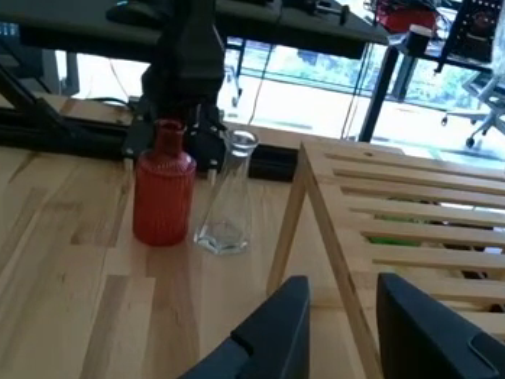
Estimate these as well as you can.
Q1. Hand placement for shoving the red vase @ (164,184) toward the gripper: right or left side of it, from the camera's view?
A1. left

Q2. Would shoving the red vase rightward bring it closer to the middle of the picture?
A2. yes

